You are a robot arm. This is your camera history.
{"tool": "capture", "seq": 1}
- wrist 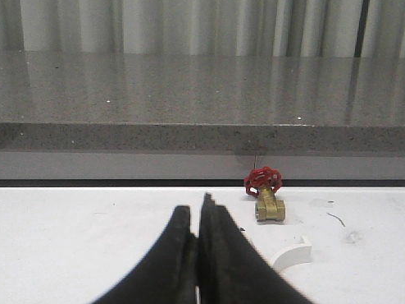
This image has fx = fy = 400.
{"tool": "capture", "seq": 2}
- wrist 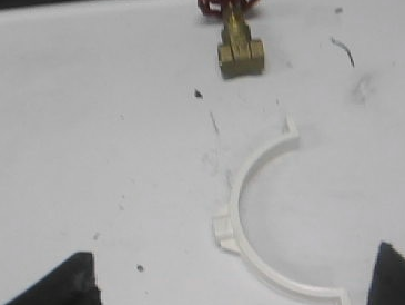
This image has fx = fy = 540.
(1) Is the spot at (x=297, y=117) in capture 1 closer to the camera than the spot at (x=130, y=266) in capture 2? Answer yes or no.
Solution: No.
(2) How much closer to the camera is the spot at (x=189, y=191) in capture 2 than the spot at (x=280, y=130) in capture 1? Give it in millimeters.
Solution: 183 millimetres.
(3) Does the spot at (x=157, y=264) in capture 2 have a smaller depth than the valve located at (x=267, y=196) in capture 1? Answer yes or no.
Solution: Yes.
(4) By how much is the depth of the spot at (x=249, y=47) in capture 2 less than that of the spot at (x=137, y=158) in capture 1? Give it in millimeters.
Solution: 162 millimetres.
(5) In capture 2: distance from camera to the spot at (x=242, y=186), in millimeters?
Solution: 382 millimetres.
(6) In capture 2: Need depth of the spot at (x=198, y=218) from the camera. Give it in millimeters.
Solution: 373 millimetres.
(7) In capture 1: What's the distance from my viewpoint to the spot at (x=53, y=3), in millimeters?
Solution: 1119 millimetres.
